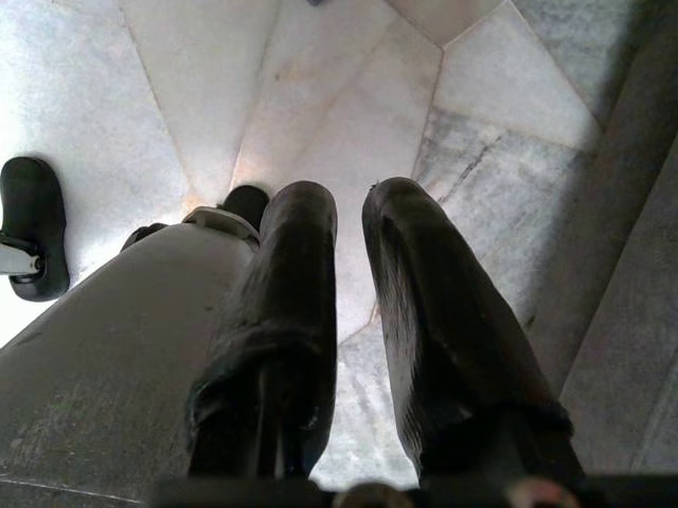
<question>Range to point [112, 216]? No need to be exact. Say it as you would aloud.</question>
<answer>five hundred ninety-five millimetres</answer>
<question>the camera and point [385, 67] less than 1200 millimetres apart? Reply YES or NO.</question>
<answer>YES</answer>
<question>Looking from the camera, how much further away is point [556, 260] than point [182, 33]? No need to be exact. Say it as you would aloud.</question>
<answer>one hundred fifteen millimetres</answer>
